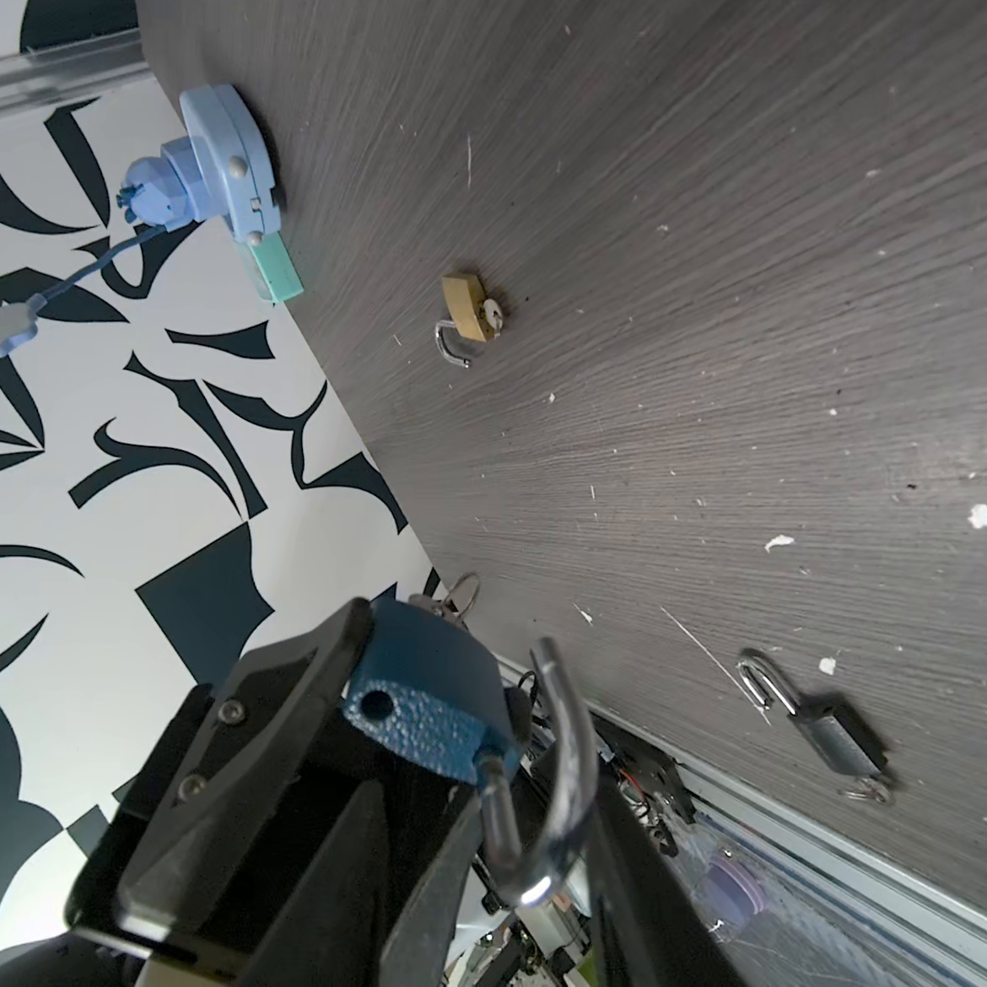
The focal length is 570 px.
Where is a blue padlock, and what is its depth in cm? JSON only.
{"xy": [426, 700], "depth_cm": 11.4}
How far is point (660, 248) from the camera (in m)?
0.211
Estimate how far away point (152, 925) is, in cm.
13.1
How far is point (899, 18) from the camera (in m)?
0.129
